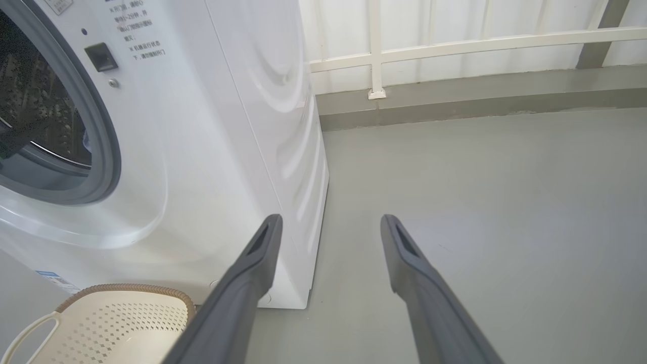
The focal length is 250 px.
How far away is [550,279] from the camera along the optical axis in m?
0.411

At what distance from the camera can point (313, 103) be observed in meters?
0.565

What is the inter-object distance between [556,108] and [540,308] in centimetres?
82.5

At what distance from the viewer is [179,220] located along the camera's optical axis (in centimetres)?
30.3

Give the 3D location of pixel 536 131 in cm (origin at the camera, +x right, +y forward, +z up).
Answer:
(68.7, 77.7, 14.9)

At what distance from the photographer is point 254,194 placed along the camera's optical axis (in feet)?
0.863

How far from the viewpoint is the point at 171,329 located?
44.6 centimetres

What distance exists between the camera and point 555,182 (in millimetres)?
585

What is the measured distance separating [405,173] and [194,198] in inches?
23.26

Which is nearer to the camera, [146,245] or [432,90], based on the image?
[146,245]

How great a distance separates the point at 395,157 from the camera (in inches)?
31.20

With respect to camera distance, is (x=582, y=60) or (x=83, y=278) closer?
(x=83, y=278)

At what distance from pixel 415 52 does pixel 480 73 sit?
32.2cm

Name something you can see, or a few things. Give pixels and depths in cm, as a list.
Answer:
- pale railing (455,46): 86.7 cm

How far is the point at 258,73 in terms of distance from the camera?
0.284 m

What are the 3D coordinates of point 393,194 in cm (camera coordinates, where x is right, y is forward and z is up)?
(19.0, 65.8, -4.4)

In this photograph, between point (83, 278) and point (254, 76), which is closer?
point (254, 76)

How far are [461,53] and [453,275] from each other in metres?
0.798
